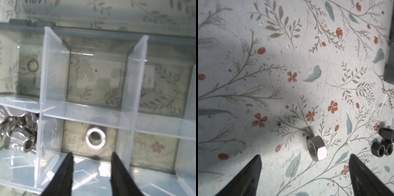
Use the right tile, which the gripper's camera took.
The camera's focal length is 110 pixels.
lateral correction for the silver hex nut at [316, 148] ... Right
